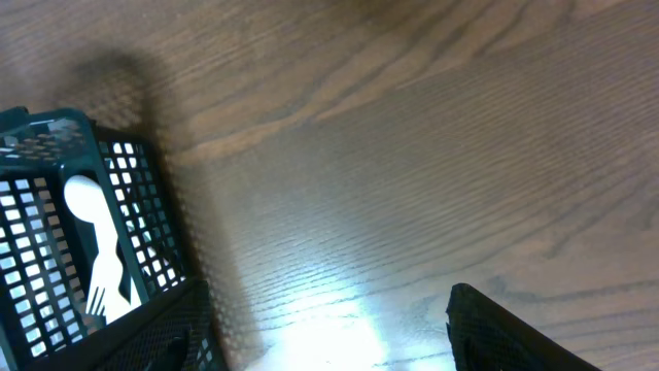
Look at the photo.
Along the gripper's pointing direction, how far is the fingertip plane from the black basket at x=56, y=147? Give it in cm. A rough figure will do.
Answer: 19 cm
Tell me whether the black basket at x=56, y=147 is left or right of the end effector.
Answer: left
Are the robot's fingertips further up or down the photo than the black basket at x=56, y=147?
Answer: down
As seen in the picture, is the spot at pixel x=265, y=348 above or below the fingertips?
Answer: below
